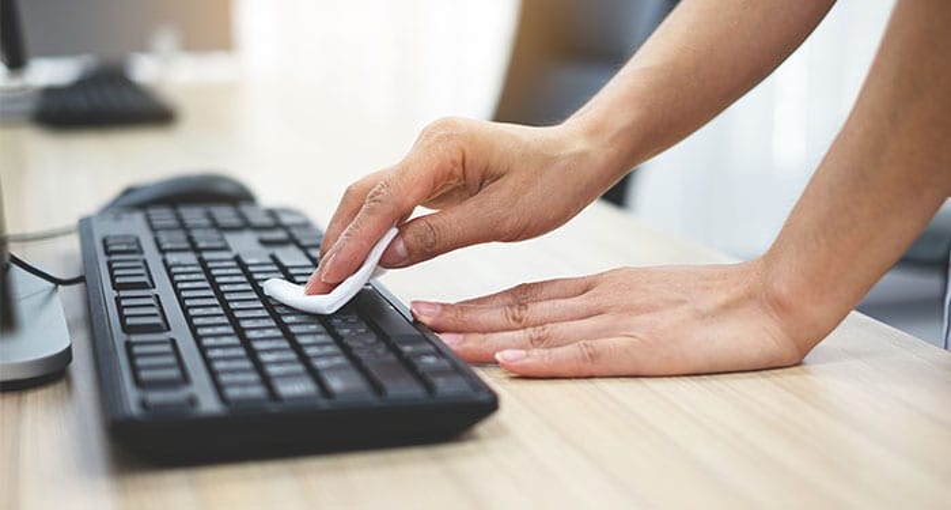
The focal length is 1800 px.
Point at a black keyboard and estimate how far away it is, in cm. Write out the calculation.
Location: (256, 343)
Edges: (88, 286), (484, 416)
Size in pixels = √((484 - 88)² + (416 - 286)²) = 417 px
Real size ≈ 19.0 cm
Depth = focal length × real size / size in pixels = 1800 × 19.0 / 417 = 82.0 cm
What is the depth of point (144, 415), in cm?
74.7
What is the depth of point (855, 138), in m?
0.879
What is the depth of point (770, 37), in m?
1.039
